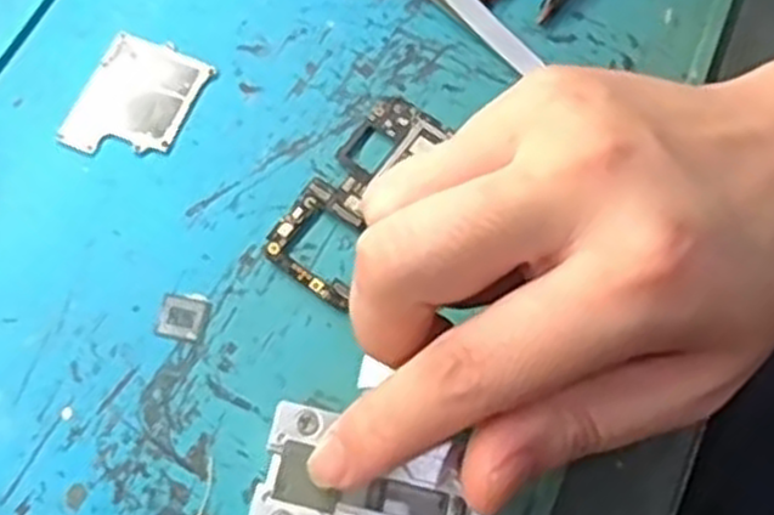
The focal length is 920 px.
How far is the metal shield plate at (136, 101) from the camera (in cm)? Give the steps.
Opposite edges: (159, 43), (91, 155)
True span ≈ 4.1 cm
Span in pixels = √((159 - 91)² + (155 - 43)²) = 131 px
Depth = focal length · true span / span in pixels = 920 · 4.1 / 131 = 28.8 cm
